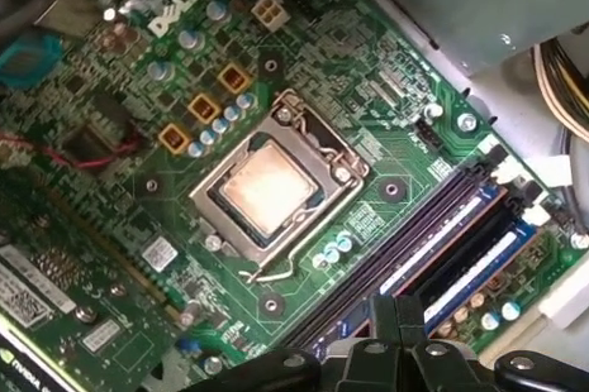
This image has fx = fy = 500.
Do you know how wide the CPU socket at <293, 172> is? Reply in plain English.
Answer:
The real-world width of the CPU socket at <293, 172> is close to 6.7 centimeters.
